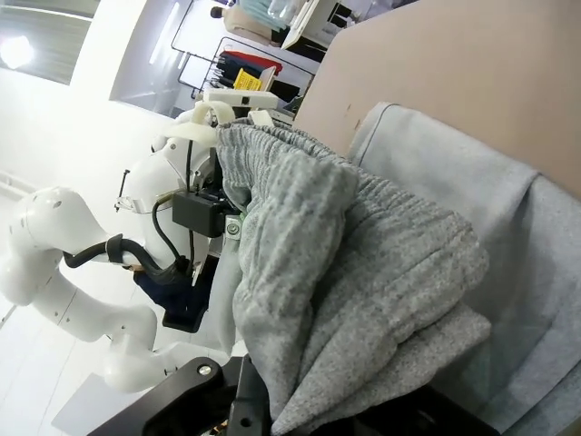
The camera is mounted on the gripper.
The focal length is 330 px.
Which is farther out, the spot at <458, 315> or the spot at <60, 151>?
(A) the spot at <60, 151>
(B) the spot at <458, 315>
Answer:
(A)
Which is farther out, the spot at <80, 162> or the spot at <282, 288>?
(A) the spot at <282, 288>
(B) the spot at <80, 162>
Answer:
(B)
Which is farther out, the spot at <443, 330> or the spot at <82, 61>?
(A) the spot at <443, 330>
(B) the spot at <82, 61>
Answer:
(B)
